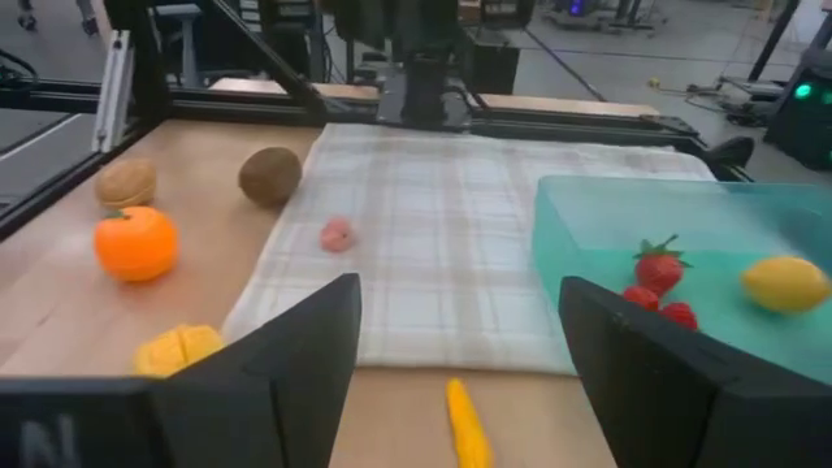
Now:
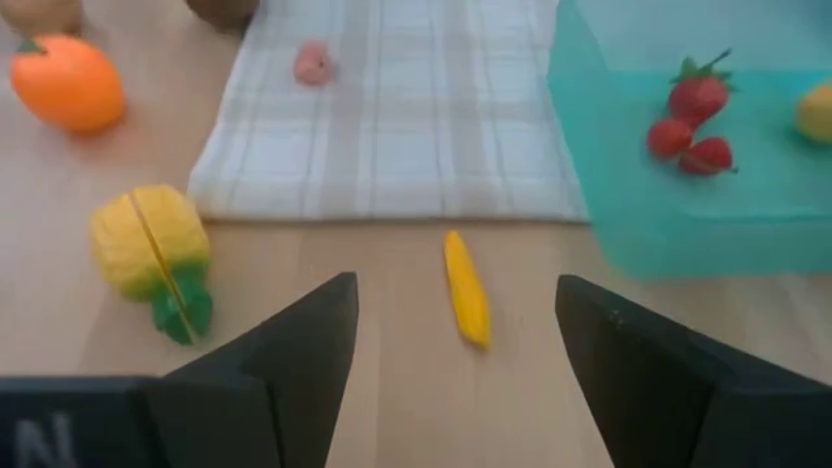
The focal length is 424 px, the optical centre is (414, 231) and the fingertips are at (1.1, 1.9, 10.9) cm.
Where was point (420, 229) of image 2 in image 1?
[425, 375]
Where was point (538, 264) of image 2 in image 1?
[532, 411]
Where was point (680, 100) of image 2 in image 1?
[644, 272]
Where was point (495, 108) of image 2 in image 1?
[490, 277]
